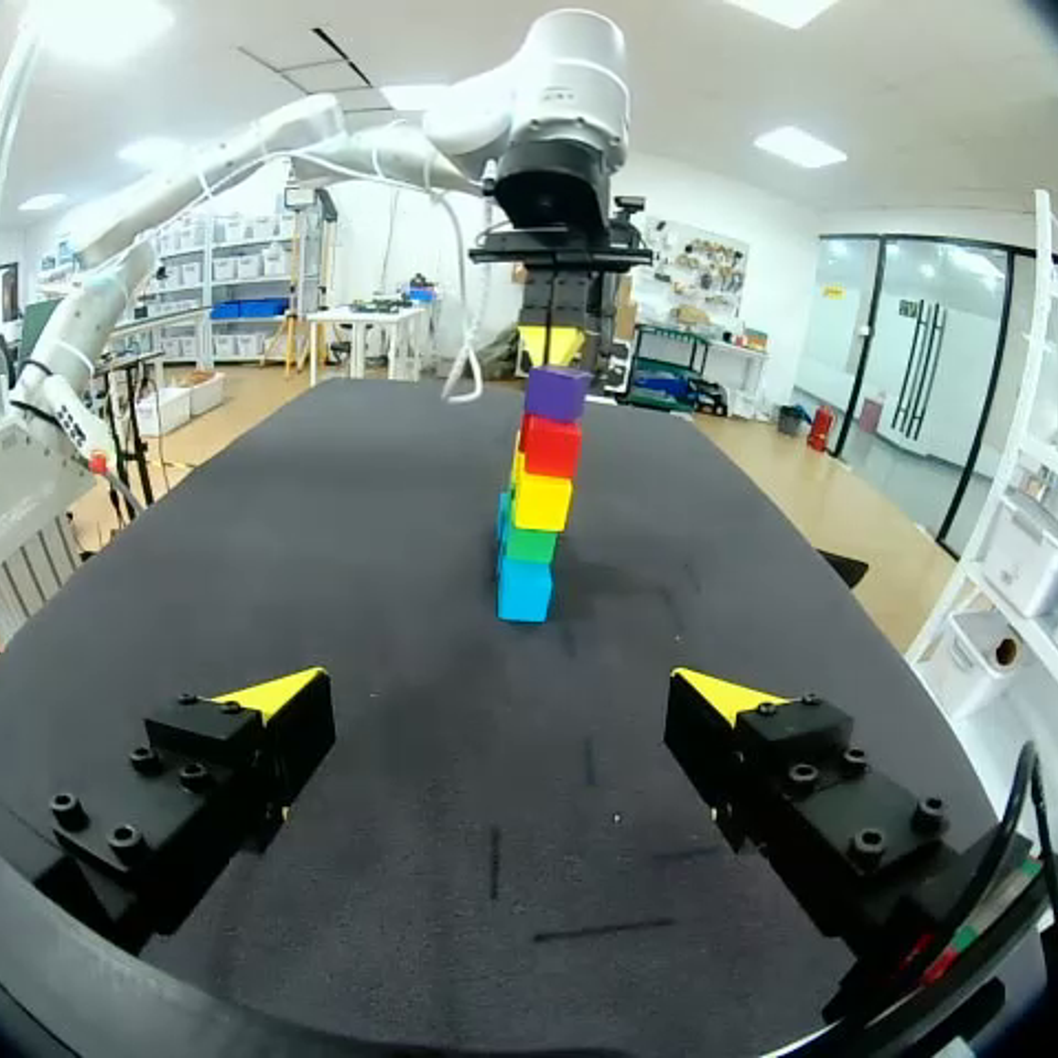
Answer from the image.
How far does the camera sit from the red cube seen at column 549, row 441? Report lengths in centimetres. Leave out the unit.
26.9
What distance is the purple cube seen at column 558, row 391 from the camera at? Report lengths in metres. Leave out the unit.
0.271
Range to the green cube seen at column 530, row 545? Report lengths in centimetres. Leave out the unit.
28.8
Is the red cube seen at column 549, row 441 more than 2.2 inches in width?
No.
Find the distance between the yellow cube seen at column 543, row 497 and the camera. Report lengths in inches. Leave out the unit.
10.9
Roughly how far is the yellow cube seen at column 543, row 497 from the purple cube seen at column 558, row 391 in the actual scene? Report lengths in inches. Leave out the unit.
2.5
